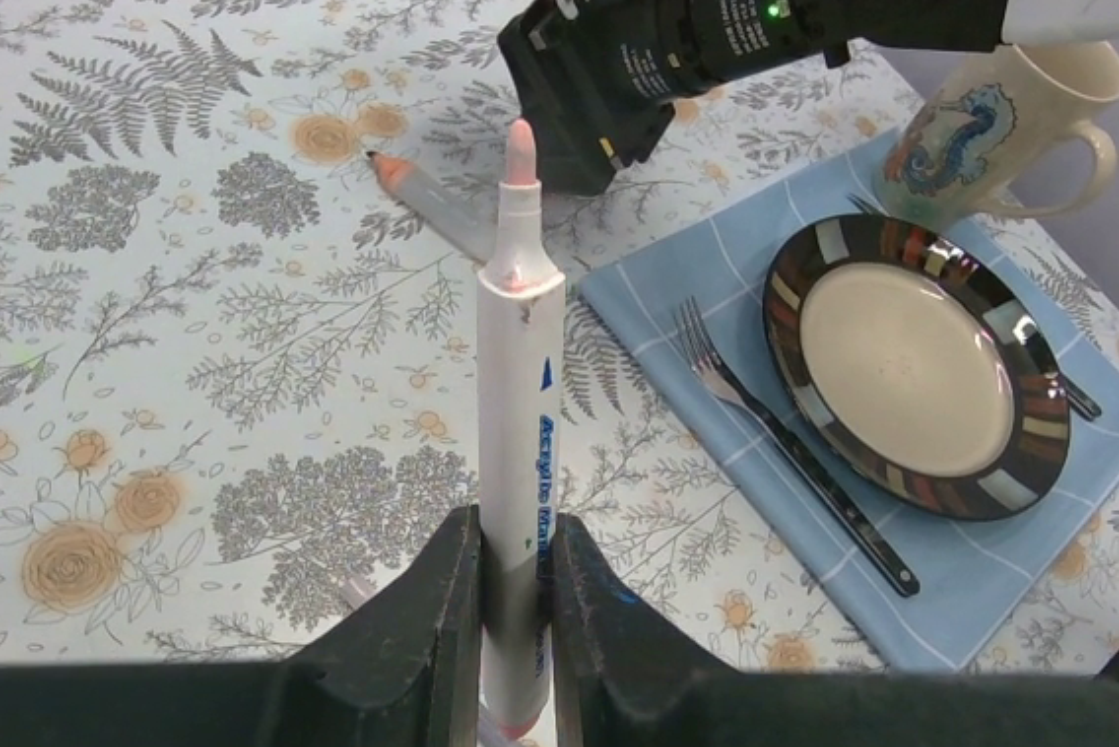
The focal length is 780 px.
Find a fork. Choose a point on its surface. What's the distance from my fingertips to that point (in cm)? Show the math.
Where the fingertips would meet: pixel (517, 530), depth ≈ 14.9 cm
Fork: pixel (700, 349), depth ≈ 47.4 cm
Forward = object depth - fingertip depth = 47.4 - 14.9 = 32.5 cm
Right of the fingertips ≈ 10.9 cm
Down from the fingertips ≈ -7.1 cm
Total distance = √(forward² + right² + down²) = √(32.5² + 10.9² + (-7.1)²) = 35.0 cm
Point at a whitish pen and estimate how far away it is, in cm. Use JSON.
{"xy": [521, 282], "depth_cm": 10.1}
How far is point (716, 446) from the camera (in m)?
0.445
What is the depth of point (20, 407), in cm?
36.1
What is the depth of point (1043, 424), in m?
0.498
